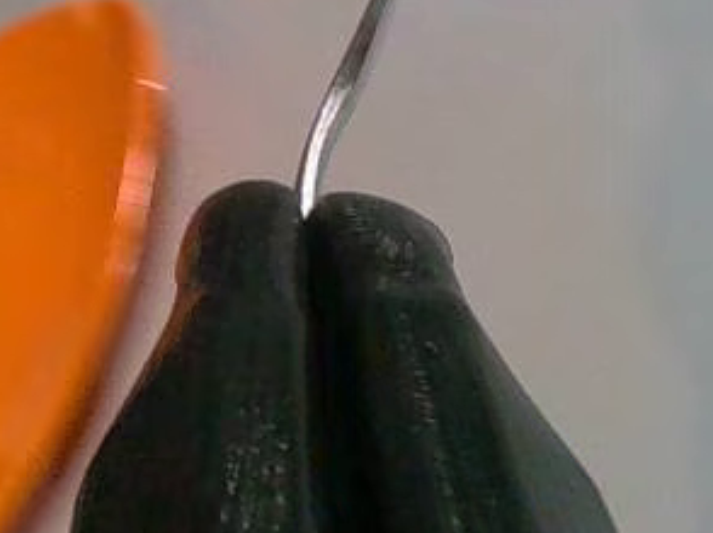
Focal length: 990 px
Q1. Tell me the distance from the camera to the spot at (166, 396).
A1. 2.7 in.

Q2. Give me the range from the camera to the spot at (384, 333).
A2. 2.9 in.

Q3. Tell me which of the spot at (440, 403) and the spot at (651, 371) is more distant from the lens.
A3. The spot at (651, 371).

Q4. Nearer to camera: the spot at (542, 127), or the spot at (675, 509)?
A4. The spot at (675, 509).

